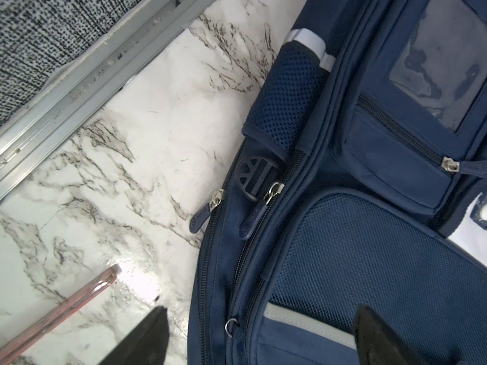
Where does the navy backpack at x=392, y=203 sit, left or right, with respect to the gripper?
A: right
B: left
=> A
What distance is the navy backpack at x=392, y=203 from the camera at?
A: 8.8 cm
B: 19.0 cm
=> B
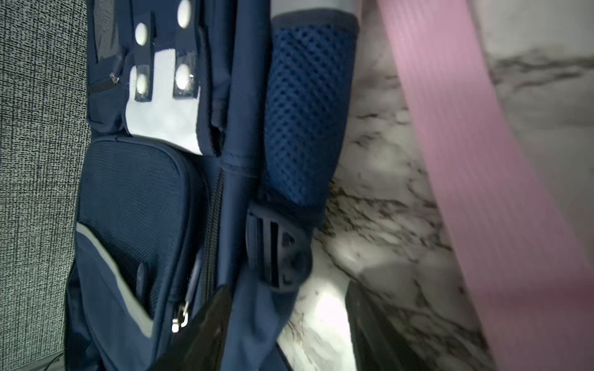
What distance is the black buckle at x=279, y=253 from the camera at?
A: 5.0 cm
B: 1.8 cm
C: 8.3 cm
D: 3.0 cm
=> C
